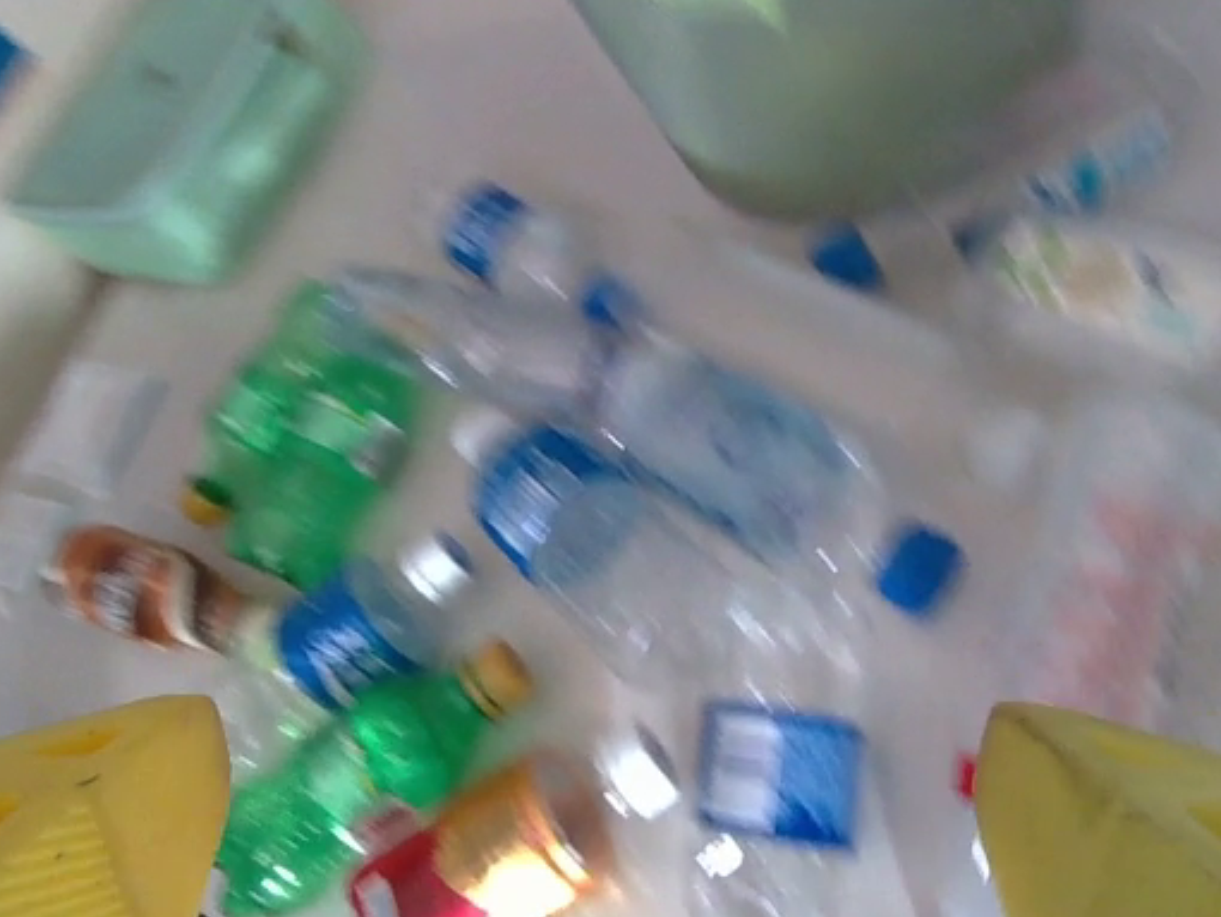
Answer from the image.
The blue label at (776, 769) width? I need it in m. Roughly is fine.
0.05 m
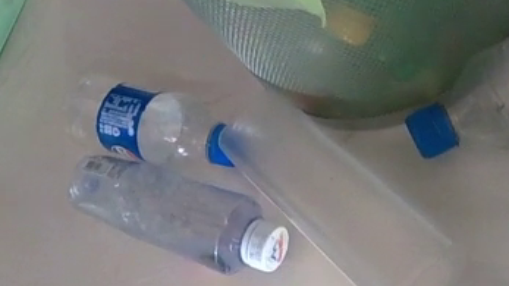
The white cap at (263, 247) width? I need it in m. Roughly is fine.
0.03 m
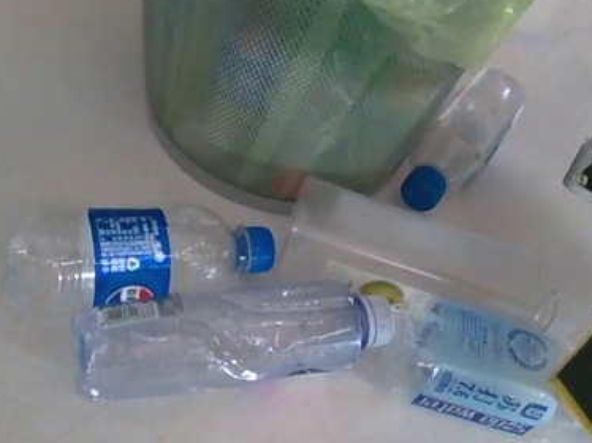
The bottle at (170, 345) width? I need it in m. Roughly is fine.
0.05 m
